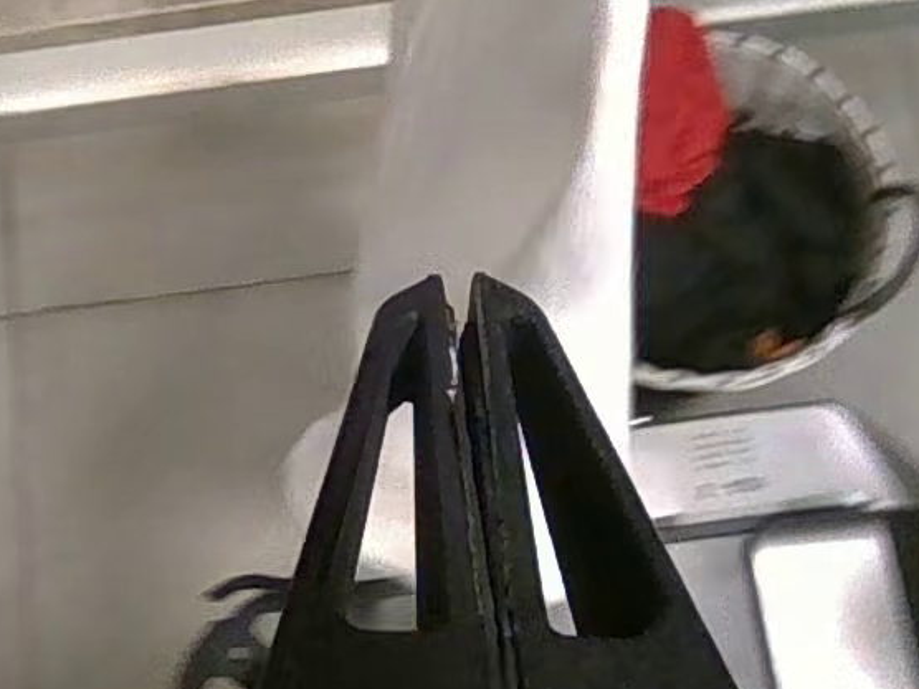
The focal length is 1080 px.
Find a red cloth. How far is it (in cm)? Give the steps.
Location: (671, 111)
Edge pixels: (681, 211), (692, 13)
Span in the image = √((692 - 681)² + (211 - 13)²) = 198 px
Actual span ≈ 18.3 cm
Depth = focal length × actual span / span in the image = 1080 × 18.3 / 198 = 99.8 cm
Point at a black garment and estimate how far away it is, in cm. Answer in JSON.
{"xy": [756, 260], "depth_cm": 99.8}
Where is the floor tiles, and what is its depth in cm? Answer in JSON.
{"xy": [95, 412], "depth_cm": 132.9}
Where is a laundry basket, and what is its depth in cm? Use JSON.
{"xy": [855, 245], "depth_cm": 97.1}
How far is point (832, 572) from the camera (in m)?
0.408
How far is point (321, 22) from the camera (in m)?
1.236
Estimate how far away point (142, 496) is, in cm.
129.3
